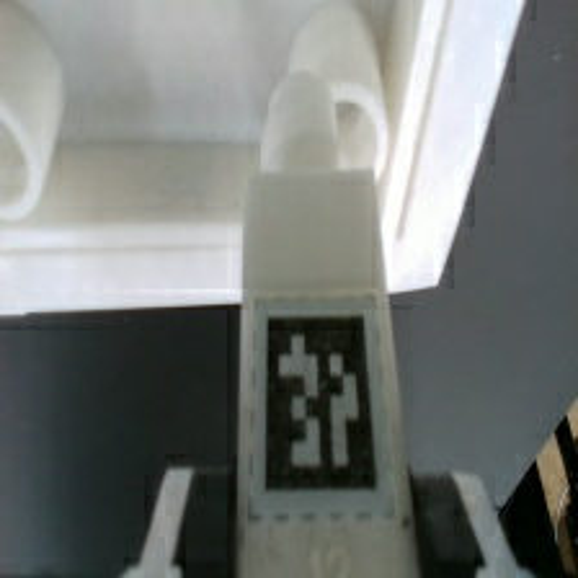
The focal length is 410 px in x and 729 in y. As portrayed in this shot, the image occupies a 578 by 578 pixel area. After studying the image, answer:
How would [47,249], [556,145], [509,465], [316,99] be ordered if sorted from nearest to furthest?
[316,99] < [47,249] < [556,145] < [509,465]

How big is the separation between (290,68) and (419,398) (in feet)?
0.569

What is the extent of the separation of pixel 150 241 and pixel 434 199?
10.5 cm

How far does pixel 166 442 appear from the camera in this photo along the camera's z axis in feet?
0.929

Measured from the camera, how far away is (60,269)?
15.7cm

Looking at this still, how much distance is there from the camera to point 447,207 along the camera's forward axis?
0.150m

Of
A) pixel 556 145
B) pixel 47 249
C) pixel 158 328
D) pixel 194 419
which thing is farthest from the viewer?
pixel 194 419

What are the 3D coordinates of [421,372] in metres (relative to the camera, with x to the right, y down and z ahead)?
(0.081, 0.031, 0.257)

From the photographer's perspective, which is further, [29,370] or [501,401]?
[501,401]

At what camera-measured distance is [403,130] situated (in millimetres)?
135

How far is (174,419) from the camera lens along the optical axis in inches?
10.59

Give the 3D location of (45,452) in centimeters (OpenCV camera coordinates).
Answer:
(-17.0, 6.5, 28.0)

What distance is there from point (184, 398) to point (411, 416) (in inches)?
6.01

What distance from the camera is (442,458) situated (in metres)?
0.313

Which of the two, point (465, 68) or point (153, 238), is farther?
point (153, 238)

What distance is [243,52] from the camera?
14.8cm

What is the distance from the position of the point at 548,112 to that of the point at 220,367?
181 mm

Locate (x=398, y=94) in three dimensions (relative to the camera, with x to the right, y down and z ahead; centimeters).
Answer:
(3.5, -3.5, 13.4)

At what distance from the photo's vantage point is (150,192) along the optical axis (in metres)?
0.155

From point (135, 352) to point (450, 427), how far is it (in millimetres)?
213

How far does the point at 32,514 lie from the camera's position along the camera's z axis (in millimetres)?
326

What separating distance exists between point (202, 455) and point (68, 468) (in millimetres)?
95

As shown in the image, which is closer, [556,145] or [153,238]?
[153,238]
